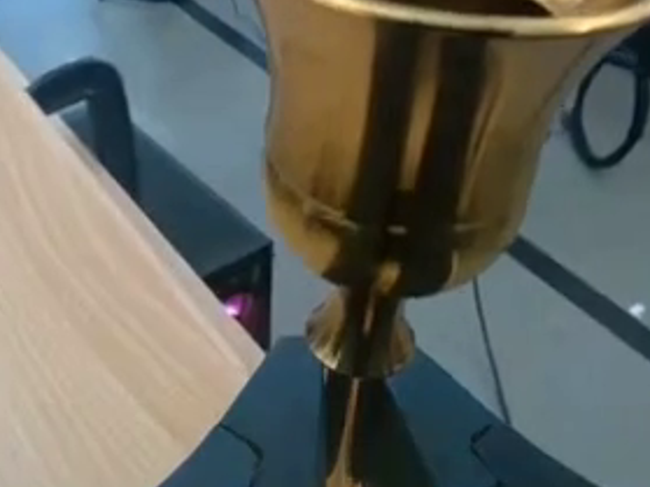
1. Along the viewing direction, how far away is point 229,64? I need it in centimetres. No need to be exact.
Roughly 222 centimetres.
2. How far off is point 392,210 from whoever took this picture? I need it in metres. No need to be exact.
0.08 metres, roughly.
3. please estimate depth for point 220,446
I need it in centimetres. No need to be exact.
That's 7 centimetres.
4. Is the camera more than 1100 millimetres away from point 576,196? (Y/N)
Y.
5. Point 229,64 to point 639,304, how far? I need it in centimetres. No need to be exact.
approx 129 centimetres
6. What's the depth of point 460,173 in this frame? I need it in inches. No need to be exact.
That's 3 inches.
